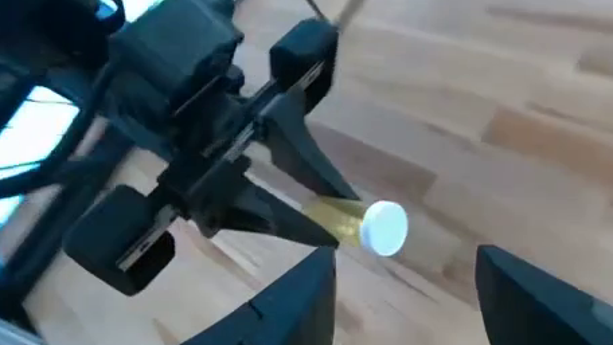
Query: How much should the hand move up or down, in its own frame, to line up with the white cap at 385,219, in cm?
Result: Down by 4.2cm.
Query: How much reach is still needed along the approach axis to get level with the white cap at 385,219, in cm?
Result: 11.8cm.
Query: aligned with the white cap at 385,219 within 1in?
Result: Nope.
